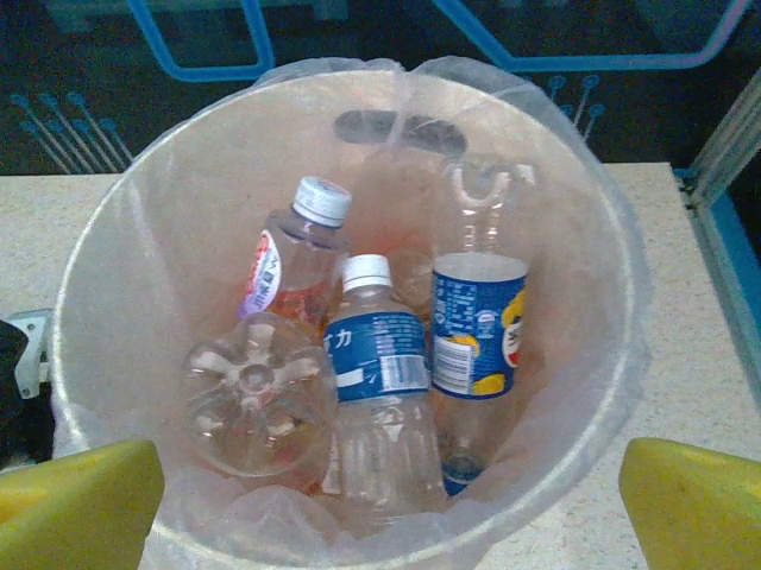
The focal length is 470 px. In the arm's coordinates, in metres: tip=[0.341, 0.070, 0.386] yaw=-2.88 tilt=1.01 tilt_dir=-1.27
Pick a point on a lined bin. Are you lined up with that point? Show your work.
Lined bin: at (132, 214)
Spot straight below the gripper: (402, 511)
Gap right in the picture ≈ -0.144 m
Gap up in the picture ≈ 0.149 m
Picture right, in the arm's axes = (cos(yaw), sin(yaw)) = (cos(-2.88), sin(-2.88)) = (-0.966, -0.259)
Picture up, in the arm's axes = (-sin(yaw), cos(yaw)) = (0.259, -0.966)
Move = gap right × picture right + gap up × picture up = -0.144 × (-0.966, -0.259) + 0.149 × (0.259, -0.966) = (0.178, -0.107) m
New position = tip + move = (0.341, 0.070) + (0.178, -0.107) = (0.519, -0.037) m
Distance to move = √(0.178² + (-0.107)²) = 0.208 m
Lined up (within 0.02 m)? 0.208 ≥ 0.02, so no
